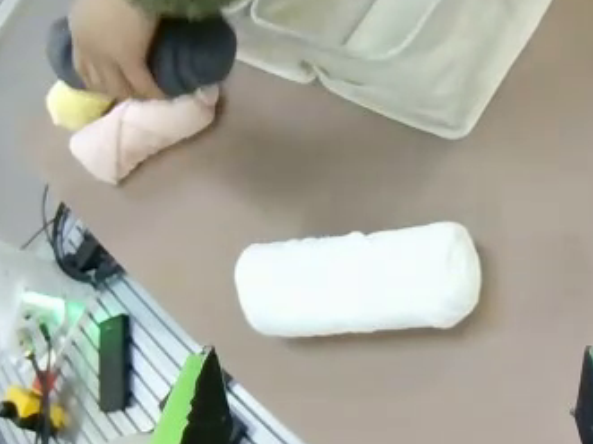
breadth of the white roll: 8.6 cm
the white roll range from camera: 52.4 cm
